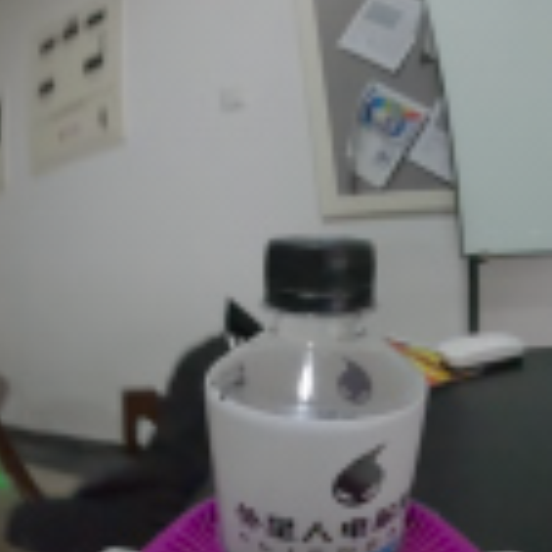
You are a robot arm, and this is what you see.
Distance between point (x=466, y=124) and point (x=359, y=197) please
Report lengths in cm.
51.4 centimeters.

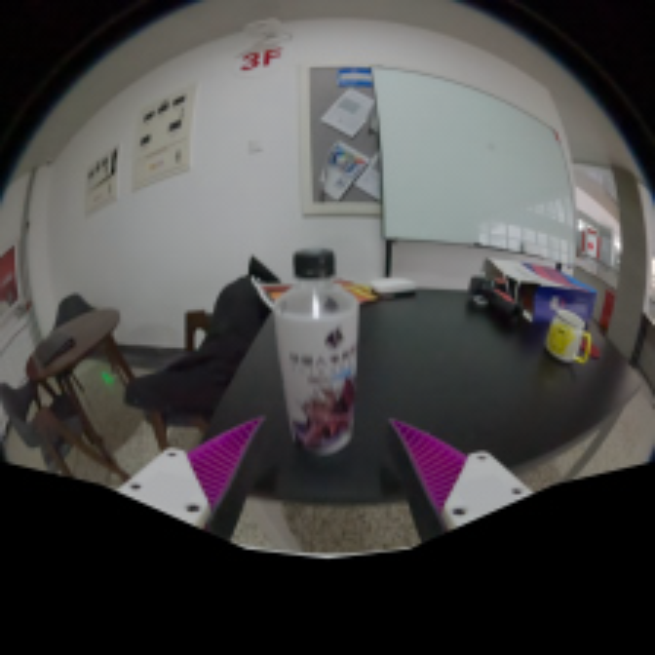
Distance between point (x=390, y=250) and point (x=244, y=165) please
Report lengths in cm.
96.9 centimeters.

